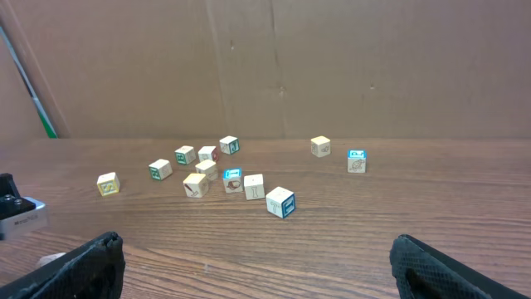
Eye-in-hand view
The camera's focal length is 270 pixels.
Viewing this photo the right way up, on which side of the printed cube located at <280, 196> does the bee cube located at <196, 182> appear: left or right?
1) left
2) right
1
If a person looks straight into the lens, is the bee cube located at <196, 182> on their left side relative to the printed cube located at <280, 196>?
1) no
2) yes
1
